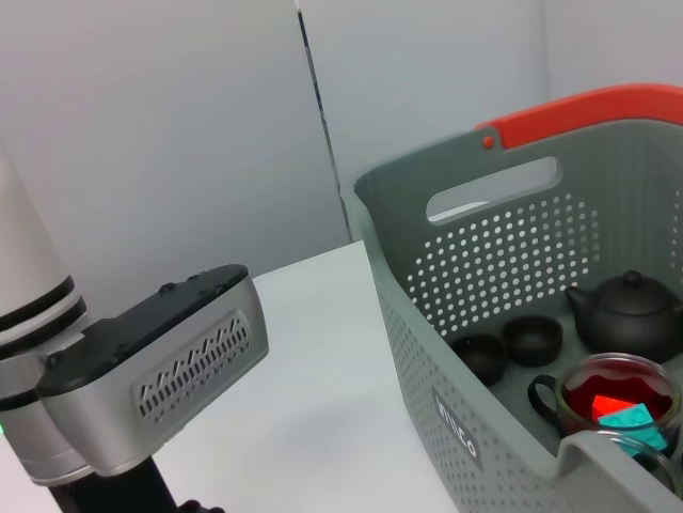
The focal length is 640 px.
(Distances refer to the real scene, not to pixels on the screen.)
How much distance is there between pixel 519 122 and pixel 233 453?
0.333 meters

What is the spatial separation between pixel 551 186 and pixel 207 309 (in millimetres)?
326

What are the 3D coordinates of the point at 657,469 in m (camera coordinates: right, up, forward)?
(0.178, -0.120, 0.376)

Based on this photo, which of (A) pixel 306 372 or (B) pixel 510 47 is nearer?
(A) pixel 306 372

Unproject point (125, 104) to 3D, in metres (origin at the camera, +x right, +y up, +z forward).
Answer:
(-0.251, 0.176, 0.734)

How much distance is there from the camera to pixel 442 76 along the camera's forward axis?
78.9 cm

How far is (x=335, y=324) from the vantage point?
632mm

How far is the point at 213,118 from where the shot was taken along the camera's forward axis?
0.763 metres

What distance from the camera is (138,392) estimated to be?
0.249 meters

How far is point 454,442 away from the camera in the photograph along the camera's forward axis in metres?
0.359

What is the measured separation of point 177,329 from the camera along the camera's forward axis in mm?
263

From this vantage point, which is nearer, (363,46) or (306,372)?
(306,372)

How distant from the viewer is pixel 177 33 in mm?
713

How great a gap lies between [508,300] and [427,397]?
0.583 feet

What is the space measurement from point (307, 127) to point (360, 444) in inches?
16.98

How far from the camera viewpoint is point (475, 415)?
301 millimetres

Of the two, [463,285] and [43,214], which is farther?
[43,214]
